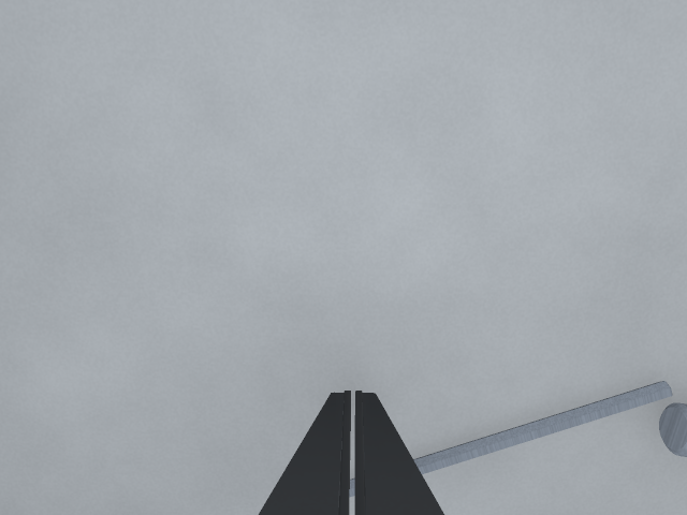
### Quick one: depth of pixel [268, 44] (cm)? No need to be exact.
roughly 10 cm

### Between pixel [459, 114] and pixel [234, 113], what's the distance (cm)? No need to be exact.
roughly 5 cm

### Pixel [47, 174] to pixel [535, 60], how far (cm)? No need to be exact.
roughly 11 cm

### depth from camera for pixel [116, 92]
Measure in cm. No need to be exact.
roughly 10 cm

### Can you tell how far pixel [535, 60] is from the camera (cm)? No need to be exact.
roughly 10 cm

